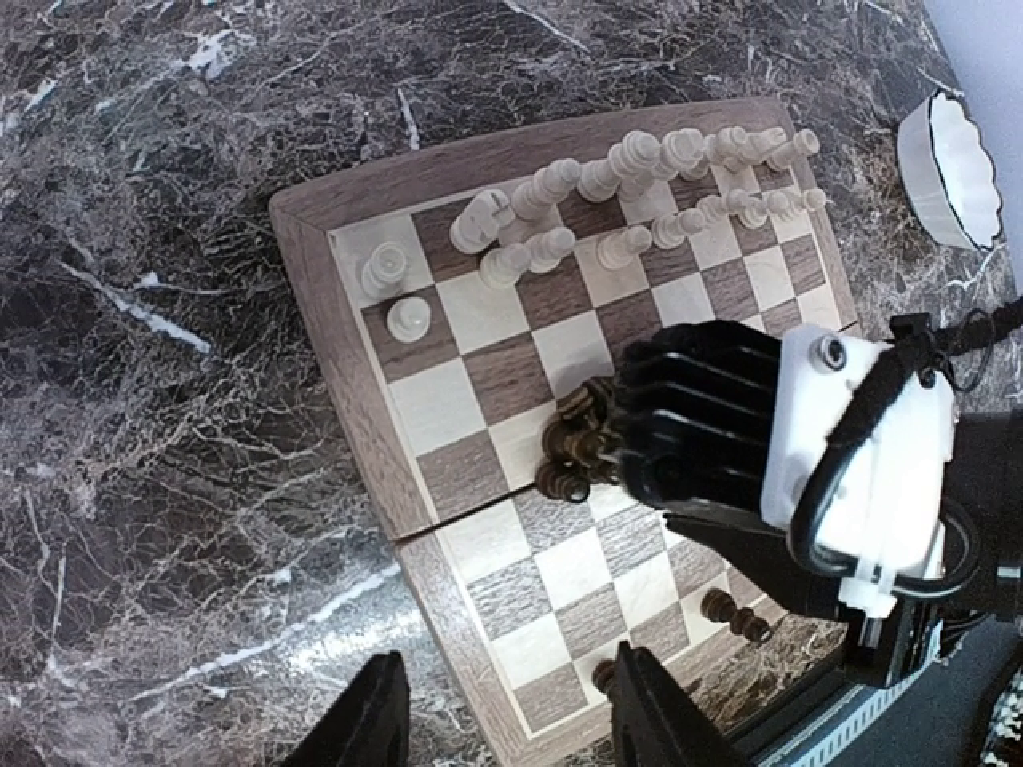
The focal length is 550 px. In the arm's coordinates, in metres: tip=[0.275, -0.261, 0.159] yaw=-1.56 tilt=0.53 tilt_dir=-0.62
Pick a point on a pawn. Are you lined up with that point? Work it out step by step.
Pawn: at (619, 248)
Going straight down, the gripper lands at: (408, 527)
Offset right in the picture ≈ 0.088 m
Offset up in the picture ≈ 0.110 m
Picture right, in the arm's axes = (cos(yaw), sin(yaw)) = (cos(-1.56), sin(-1.56)) = (0.011, -1.000)
Picture up, in the arm's axes = (-sin(yaw), cos(yaw)) = (1.000, 0.011)
Move = offset right × picture right + offset up × picture up = 0.088 × (0.011, -1.000) + 0.110 × (1.000, 0.011) = (0.111, -0.087) m
New position = tip + move = (0.275, -0.261) + (0.111, -0.087) = (0.386, -0.348) m
Length of the move = √(0.111² + (-0.087)²) = 0.141 m
Lined up (within 0.02 m)? 0.141 ≥ 0.02, so no
